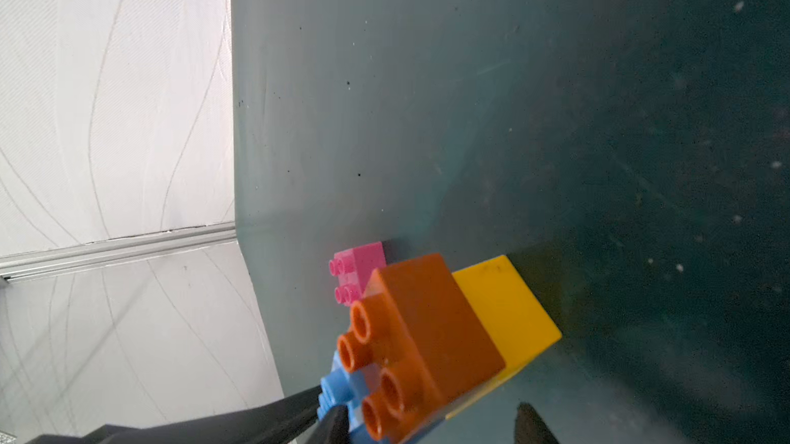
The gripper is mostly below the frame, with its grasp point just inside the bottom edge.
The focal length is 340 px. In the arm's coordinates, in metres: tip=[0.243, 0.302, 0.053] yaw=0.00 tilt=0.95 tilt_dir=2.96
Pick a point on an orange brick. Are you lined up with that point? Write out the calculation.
Orange brick: pixel (416, 329)
Going straight down, the gripper lands at: (424, 427)
Gap right in the picture ≈ 0.002 m
Gap up in the picture ≈ 0.032 m
Picture right, in the arm's axes = (cos(yaw), sin(yaw)) = (cos(0.00), sin(0.00)) = (1.000, 0.000)
Picture up, in the arm's axes = (-sin(yaw), cos(yaw)) = (0.000, 1.000)
Move = gap right · picture right + gap up · picture up = 0.002 · (1.000, 0.000) + 0.032 · (0.000, 1.000) = (0.002, 0.032) m
Goal = tip + move = (0.243, 0.302) + (0.002, 0.032) = (0.245, 0.334) m
Distance to move = √(0.002² + 0.032²) = 0.032 m
Lined up (within 0.02 m)? 0.032 ≥ 0.02, so no
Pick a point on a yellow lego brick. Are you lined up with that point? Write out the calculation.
Yellow lego brick: pixel (521, 329)
Going straight down, the gripper lands at: (424, 427)
Gap right in the picture ≈ 0.004 m
Gap up in the picture ≈ 0.019 m
Picture right, in the arm's axes = (cos(yaw), sin(yaw)) = (cos(0.00), sin(0.00)) = (1.000, 0.000)
Picture up, in the arm's axes = (-sin(yaw), cos(yaw)) = (0.000, 1.000)
Move = gap right · picture right + gap up · picture up = 0.004 · (1.000, 0.000) + 0.019 · (0.000, 1.000) = (0.004, 0.019) m
Goal = tip + move = (0.243, 0.302) + (0.004, 0.019) = (0.247, 0.321) m
Distance to move = √(0.004² + 0.019²) = 0.019 m
Lined up (within 0.02 m)? 0.019 < 0.02, so yes
